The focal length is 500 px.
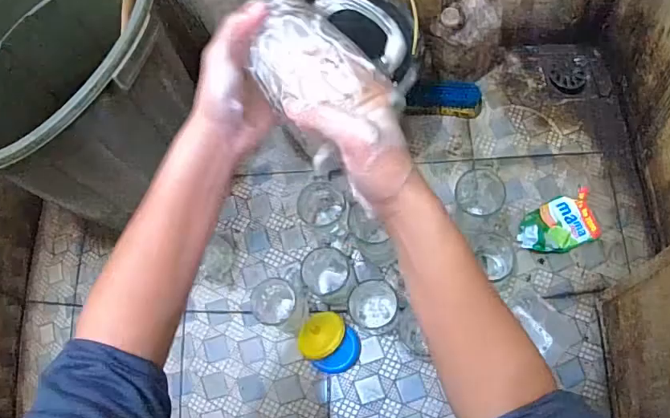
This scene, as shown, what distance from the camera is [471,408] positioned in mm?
334

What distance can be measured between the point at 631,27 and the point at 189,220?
31.68 inches

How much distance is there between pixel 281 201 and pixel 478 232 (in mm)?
342

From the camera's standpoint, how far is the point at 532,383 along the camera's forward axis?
0.328 m

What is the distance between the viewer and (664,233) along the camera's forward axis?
2.223 feet

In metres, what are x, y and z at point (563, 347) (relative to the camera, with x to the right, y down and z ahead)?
(0.349, 0.219, 0.683)

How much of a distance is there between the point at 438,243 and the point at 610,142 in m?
0.673

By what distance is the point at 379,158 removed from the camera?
29.1 cm

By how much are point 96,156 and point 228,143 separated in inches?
14.13

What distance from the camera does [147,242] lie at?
0.345 metres

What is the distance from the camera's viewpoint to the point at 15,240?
88.8 cm

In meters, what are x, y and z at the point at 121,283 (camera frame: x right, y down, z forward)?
(-0.161, 0.058, 0.346)

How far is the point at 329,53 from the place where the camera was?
314 mm

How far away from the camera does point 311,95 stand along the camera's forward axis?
0.315m

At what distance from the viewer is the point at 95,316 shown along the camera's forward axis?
34.2 cm

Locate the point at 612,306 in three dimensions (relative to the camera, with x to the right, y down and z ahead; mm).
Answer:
(388, 142, 608)
